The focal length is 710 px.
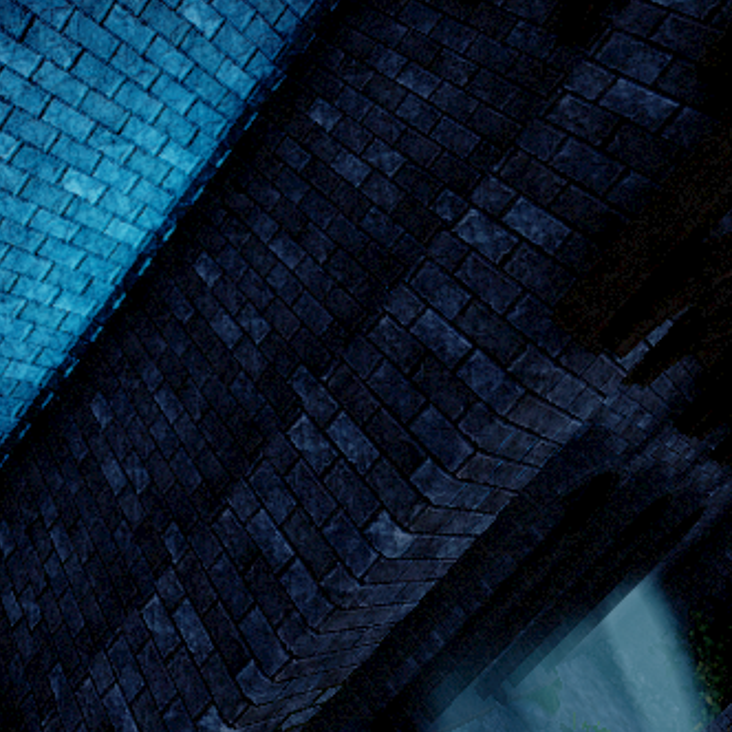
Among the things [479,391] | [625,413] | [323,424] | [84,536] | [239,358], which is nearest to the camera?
[479,391]

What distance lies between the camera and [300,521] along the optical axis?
13.5 ft

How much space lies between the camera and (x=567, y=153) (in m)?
3.73

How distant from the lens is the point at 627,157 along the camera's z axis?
11.7 feet

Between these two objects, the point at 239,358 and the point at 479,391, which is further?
the point at 239,358

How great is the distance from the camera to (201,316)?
5567 mm

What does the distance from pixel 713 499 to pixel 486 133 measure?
11.7 m

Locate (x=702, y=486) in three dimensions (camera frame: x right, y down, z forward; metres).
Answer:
(5.43, 1.90, 12.23)

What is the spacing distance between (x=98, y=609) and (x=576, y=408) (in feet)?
12.7

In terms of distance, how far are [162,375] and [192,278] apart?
836 mm

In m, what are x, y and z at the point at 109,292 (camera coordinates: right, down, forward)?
(-2.25, -0.66, 5.96)

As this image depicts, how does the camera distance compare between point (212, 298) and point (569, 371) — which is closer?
point (569, 371)

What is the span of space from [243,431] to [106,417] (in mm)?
1535

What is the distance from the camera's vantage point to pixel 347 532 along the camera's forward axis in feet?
12.9

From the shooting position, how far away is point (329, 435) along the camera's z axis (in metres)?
4.12

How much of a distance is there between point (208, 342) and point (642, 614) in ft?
50.1

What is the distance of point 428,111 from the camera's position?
4.85 m

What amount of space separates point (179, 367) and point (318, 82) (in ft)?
8.31

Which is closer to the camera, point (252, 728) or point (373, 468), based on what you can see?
point (373, 468)

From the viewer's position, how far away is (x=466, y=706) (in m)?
10.2

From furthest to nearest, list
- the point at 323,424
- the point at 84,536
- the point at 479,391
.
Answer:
the point at 84,536, the point at 323,424, the point at 479,391

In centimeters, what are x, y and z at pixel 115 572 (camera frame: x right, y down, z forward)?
(-195, 158, 546)

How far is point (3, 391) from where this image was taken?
5943mm
